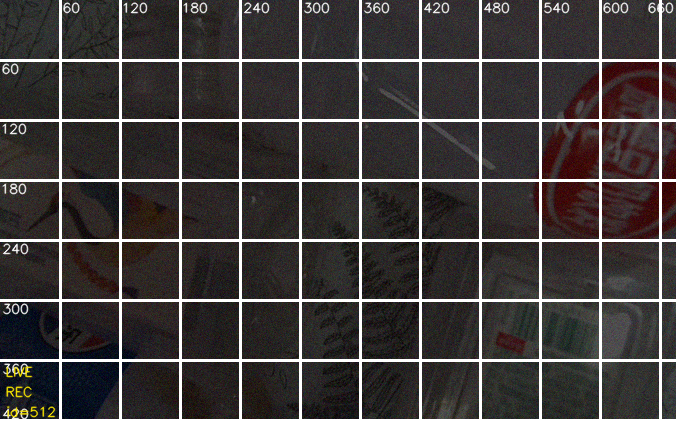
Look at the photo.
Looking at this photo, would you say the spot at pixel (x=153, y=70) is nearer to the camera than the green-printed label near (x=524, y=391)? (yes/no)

No

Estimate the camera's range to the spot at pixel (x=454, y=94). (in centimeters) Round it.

10 cm

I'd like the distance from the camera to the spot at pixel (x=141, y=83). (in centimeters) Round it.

14 cm

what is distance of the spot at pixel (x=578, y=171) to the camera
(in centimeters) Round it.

10 cm

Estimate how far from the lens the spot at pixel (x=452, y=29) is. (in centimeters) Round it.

10 cm

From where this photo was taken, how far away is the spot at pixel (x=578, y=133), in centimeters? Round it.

10 cm

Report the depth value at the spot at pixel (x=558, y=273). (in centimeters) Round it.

10 cm

